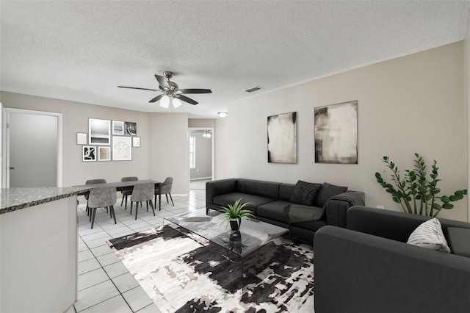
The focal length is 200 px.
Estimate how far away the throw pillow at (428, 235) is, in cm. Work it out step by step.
Endpoints: (406, 242), (447, 242)
True size ≈ 27.8 cm
Size in pixels = 447 - 406 = 41 px
Depth = focal length * true size / size in pixels = 200 * 27.8 / 41 = 135.6 cm
